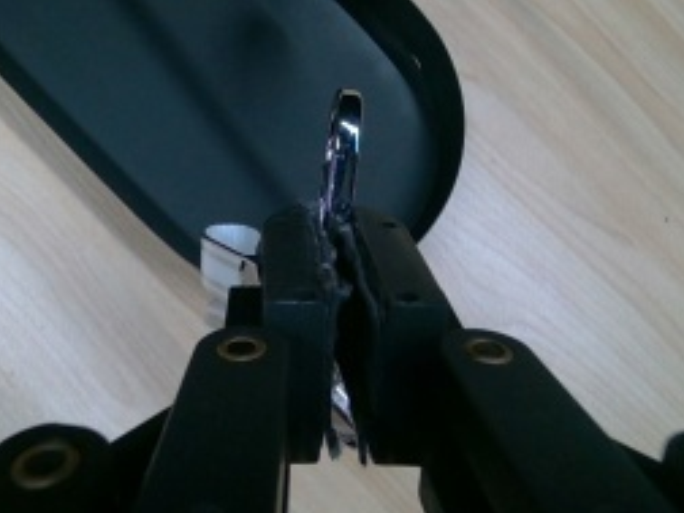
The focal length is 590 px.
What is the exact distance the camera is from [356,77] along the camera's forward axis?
286 mm

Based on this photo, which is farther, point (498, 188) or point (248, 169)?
point (498, 188)

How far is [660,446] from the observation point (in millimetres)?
307

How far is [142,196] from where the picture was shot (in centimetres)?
26.4

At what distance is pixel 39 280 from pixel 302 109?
14.6 cm

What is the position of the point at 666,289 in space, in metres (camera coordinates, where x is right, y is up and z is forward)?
(0.161, -0.016, 0.313)

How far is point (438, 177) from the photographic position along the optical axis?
0.29 metres

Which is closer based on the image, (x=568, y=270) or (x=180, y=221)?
(x=180, y=221)

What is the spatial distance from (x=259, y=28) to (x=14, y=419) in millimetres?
212

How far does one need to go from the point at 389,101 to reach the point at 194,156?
0.322ft

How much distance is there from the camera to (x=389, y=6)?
0.902 ft

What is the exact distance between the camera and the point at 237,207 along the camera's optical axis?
27.3 cm

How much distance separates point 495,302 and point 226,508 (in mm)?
259

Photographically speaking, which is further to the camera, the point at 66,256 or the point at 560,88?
the point at 560,88

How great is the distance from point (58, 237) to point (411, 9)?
191 mm

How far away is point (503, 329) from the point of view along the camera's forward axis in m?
0.29

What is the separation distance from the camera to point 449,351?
76 mm

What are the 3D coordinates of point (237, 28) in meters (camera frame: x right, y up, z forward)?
(-0.050, 0.110, 0.277)

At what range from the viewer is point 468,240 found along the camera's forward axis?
295 millimetres

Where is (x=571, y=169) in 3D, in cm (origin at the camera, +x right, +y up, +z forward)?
(11.4, 4.4, 30.8)

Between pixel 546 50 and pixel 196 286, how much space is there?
0.700 feet

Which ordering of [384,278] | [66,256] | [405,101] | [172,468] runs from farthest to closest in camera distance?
[405,101] > [66,256] > [384,278] > [172,468]

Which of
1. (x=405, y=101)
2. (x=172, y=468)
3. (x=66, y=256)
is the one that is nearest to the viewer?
(x=172, y=468)
